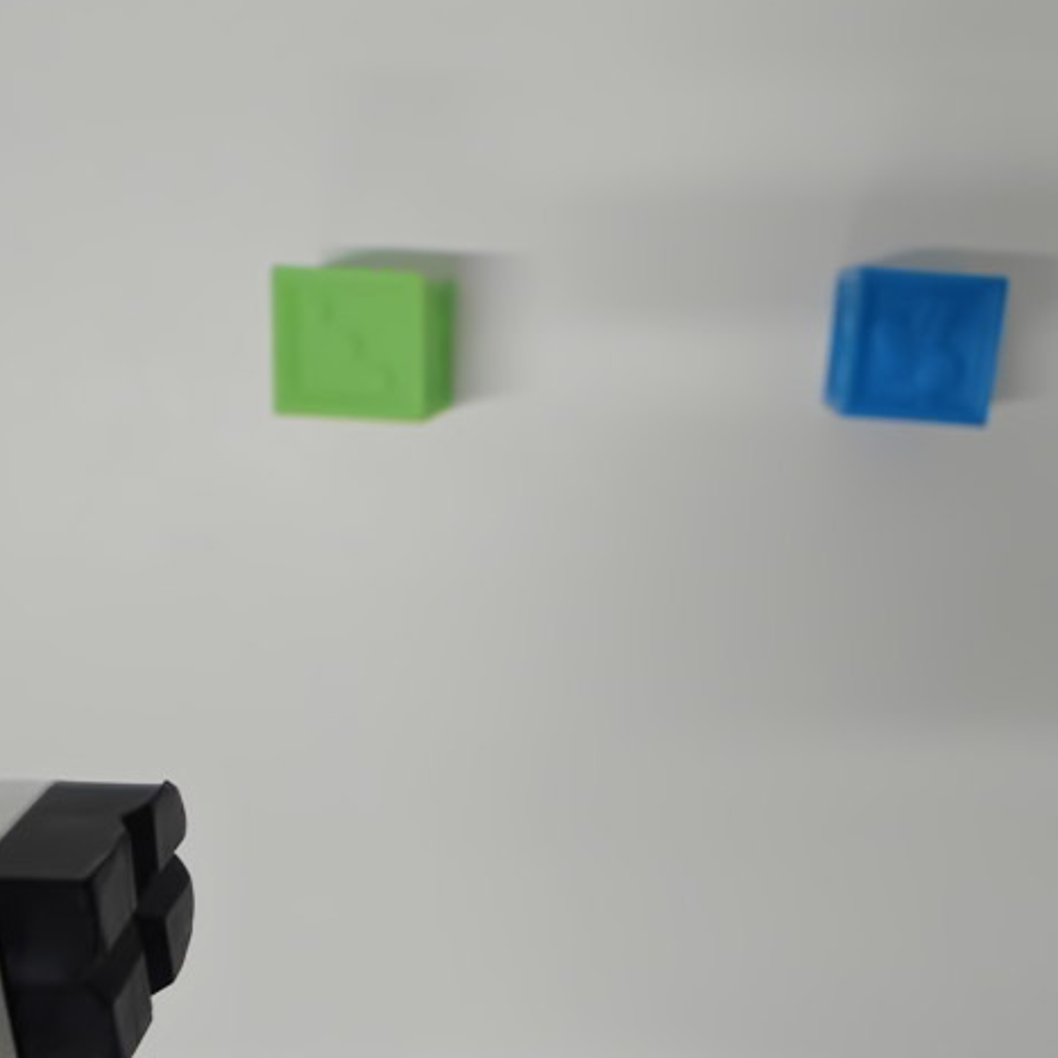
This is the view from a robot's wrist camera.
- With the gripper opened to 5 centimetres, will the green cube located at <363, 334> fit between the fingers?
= no
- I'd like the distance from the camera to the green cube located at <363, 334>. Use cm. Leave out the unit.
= 41.9
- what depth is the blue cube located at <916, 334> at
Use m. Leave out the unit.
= 0.422
